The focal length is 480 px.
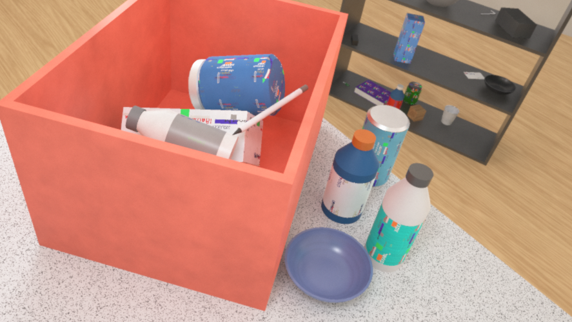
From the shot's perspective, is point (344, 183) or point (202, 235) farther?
point (344, 183)

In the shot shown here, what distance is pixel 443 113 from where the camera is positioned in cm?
232.9

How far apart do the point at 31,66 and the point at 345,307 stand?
215.5cm

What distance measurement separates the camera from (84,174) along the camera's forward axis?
1.647ft

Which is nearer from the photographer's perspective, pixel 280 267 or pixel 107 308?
pixel 107 308

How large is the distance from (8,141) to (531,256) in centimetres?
181.8

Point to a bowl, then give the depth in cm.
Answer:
(328, 264), 64.9 cm

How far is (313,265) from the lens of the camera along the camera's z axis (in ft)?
2.113

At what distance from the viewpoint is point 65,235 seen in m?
0.584

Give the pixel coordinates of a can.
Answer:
(387, 137)

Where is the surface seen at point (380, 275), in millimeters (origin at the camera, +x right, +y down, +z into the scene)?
(129, 156, 654)

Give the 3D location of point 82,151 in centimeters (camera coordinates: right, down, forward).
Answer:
(-20.5, -0.9, 48.1)

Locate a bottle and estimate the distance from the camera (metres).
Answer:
(351, 179), 0.653 metres

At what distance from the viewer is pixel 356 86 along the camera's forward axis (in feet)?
8.191

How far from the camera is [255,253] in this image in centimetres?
52.0

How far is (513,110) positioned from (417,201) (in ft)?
5.411

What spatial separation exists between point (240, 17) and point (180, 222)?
397mm

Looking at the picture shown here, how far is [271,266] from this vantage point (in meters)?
0.528

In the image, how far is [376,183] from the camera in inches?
30.45
